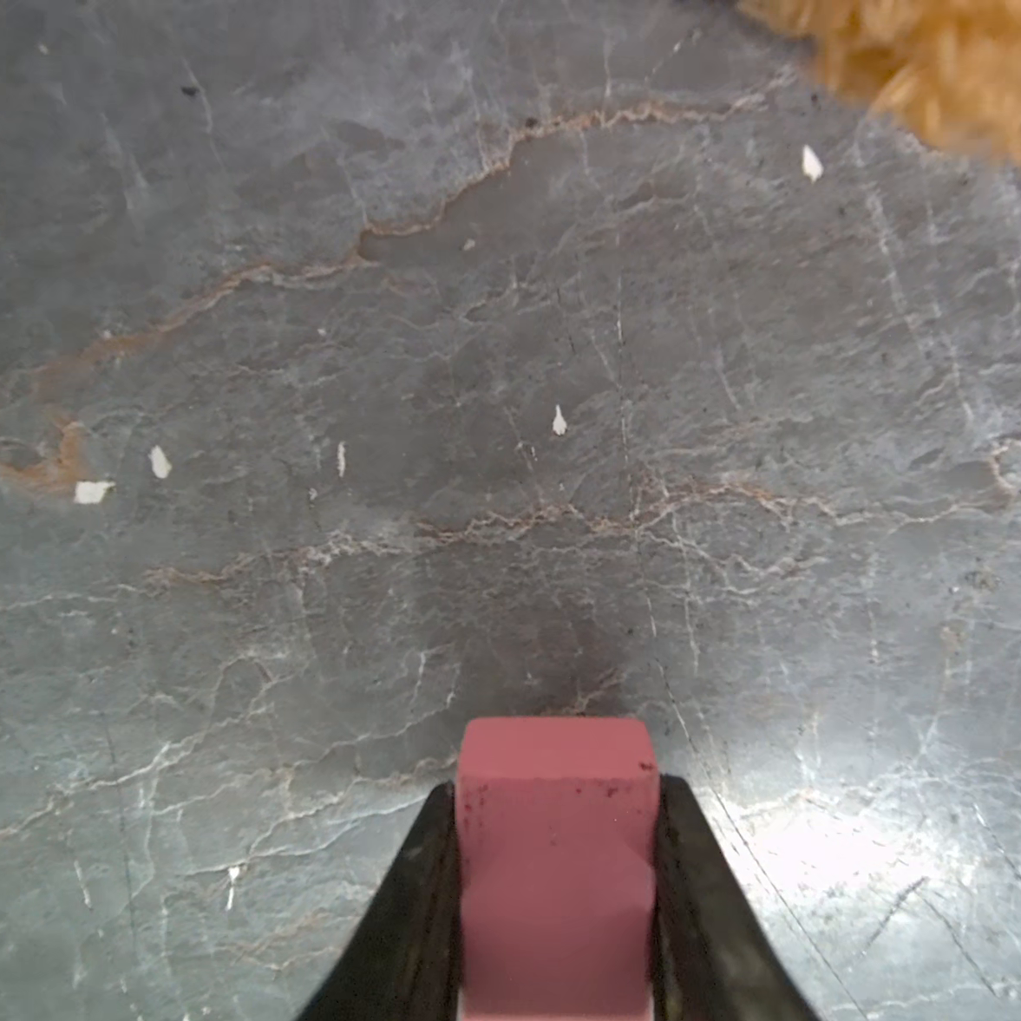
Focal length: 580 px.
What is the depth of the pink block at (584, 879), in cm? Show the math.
Real span: about 2.6 cm
Endpoints: (461, 879), (653, 879)
Apparent span = 653 - 461 = 192 px
Distance from the camera = focal length * real span / apparent span = 580 * 2.6 / 192 = 7.9 cm
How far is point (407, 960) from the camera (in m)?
0.066
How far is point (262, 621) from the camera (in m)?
0.106
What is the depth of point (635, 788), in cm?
7.9
